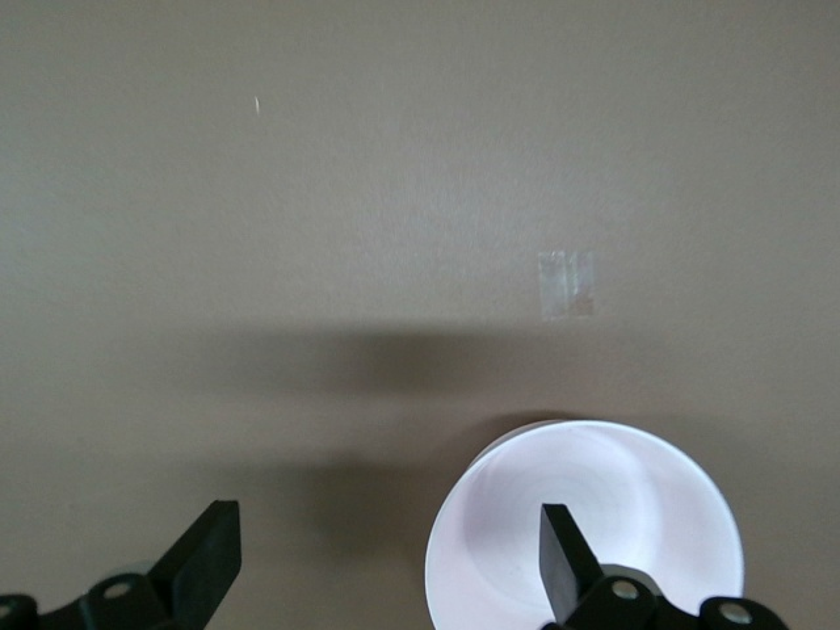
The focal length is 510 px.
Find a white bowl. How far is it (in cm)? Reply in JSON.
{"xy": [646, 505], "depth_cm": 22.8}
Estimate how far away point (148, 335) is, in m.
0.23
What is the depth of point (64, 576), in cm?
24.1
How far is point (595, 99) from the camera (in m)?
0.22
